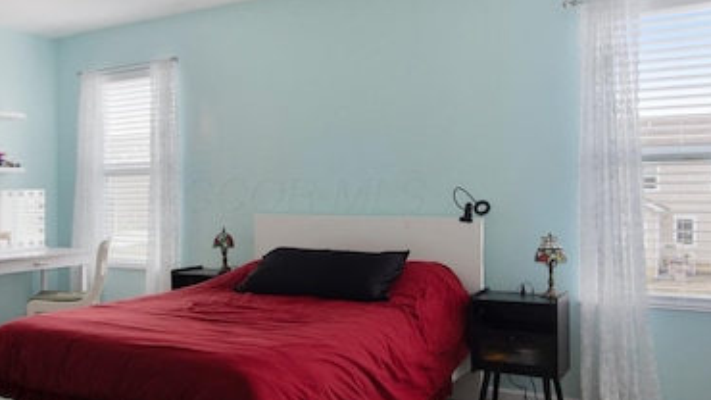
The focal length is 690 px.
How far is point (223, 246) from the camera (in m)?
4.789
